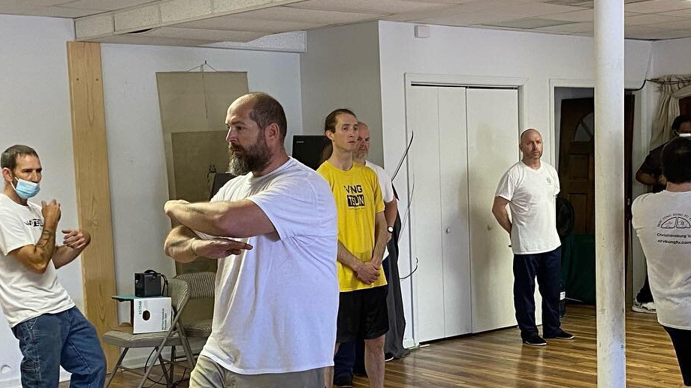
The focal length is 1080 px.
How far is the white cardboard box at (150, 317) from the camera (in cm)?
713.7
